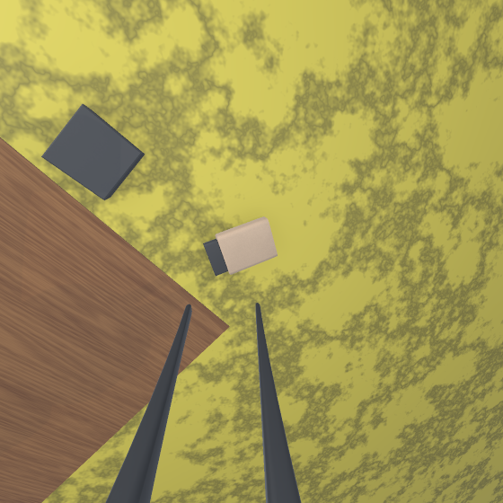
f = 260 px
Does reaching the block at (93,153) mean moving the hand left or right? left
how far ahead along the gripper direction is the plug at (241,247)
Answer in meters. 0.049 m
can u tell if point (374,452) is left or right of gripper right
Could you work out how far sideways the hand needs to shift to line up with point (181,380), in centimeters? left by 4.1 cm
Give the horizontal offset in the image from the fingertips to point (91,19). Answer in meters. left by 0.063 m
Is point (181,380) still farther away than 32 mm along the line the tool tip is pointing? no
